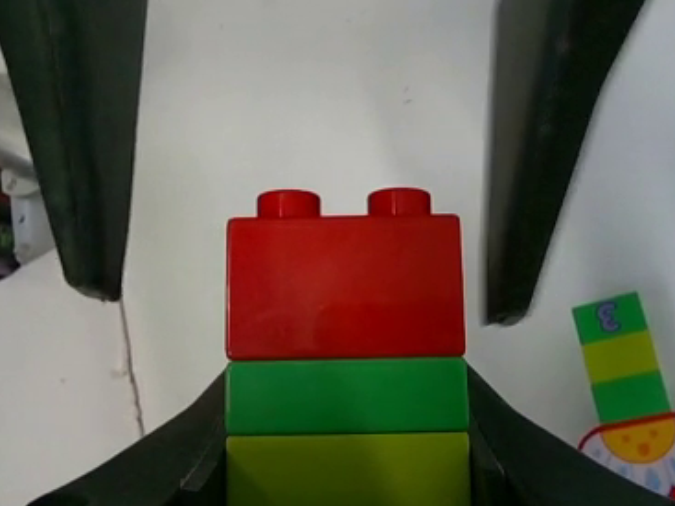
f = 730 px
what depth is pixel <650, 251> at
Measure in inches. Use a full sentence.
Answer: The estimated depth of pixel <650, 251> from the camera is 14.4 in.
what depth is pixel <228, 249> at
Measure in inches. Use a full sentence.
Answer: The depth of pixel <228, 249> is 3.8 in.
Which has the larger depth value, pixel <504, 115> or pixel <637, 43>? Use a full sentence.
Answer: Of pixel <504, 115> and pixel <637, 43>, the more remote from the camera is pixel <637, 43>.
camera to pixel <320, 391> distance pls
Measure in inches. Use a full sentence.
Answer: The distance from the camera to pixel <320, 391> is 3.7 in.
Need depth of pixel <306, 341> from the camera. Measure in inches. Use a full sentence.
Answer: The distance between the lens and pixel <306, 341> is 3.7 in.
